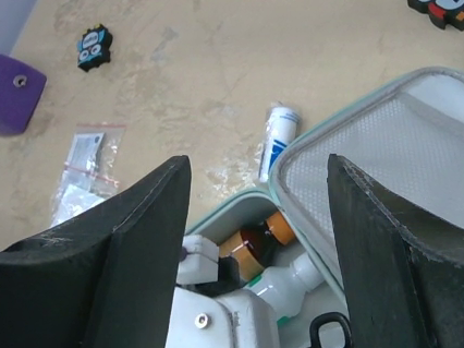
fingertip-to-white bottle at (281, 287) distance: 0.248 m
